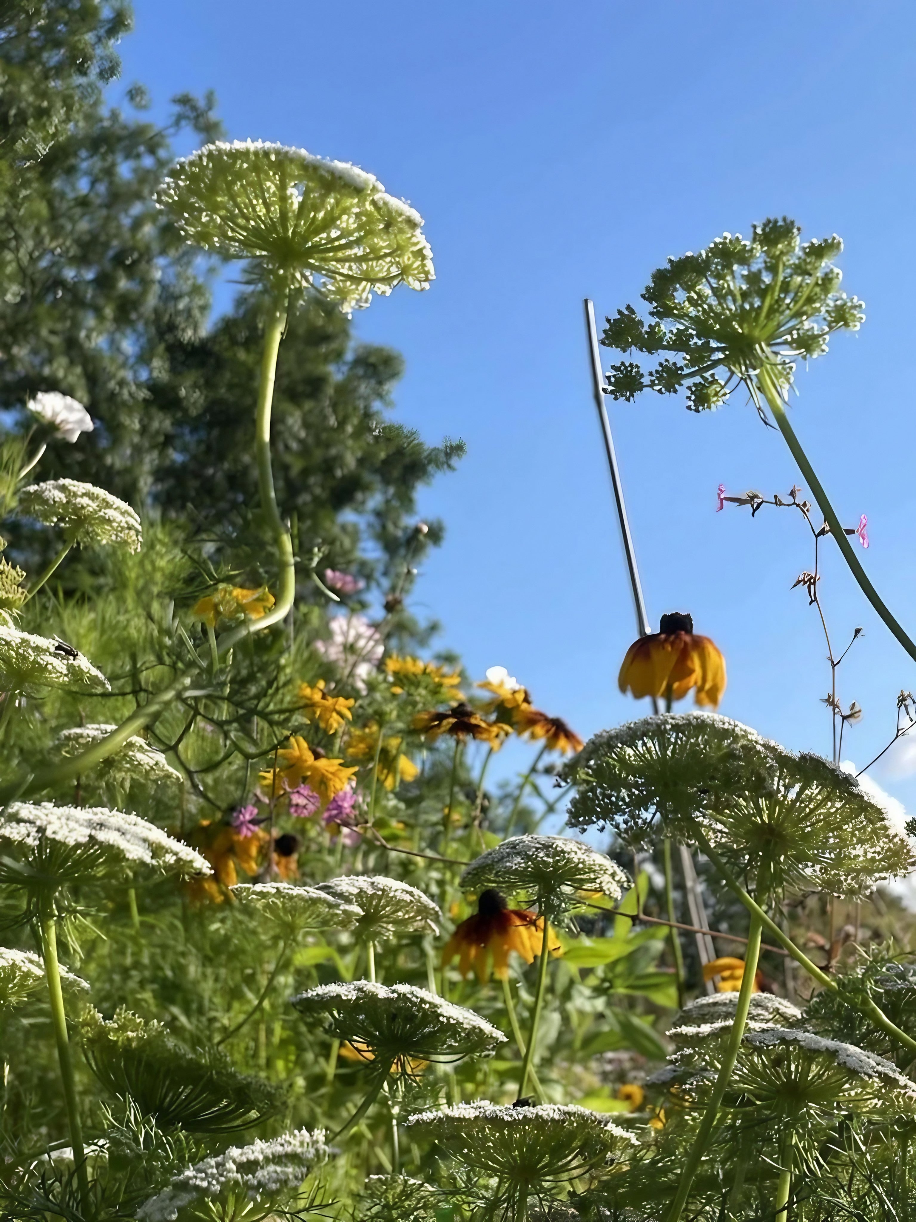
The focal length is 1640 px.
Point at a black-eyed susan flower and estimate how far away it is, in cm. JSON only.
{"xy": [495, 937], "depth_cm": 111.4}
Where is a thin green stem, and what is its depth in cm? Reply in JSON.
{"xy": [536, 1003], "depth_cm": 94.6}
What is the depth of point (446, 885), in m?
1.456
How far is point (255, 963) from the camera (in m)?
1.377
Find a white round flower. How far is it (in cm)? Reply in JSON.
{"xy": [83, 512], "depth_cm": 97.6}
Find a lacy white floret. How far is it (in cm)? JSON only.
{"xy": [122, 758], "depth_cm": 95.7}
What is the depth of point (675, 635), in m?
1.012
